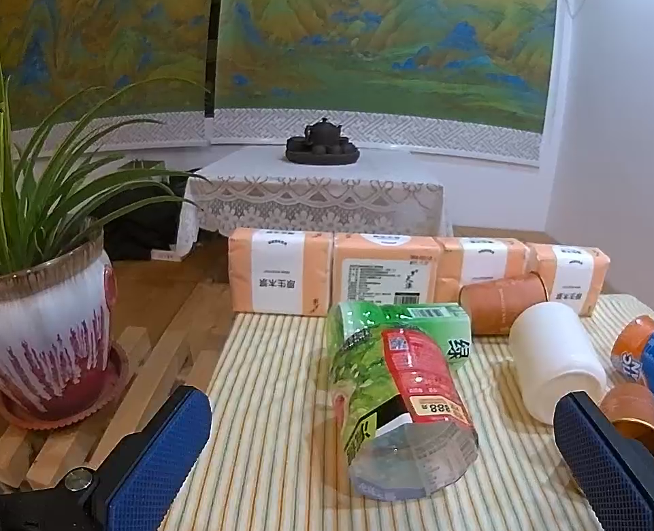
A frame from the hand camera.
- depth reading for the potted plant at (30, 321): 24.8cm.
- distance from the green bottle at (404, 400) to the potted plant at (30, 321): 26.4cm.
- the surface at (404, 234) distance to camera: 115.3cm.
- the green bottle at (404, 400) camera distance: 22.5cm.
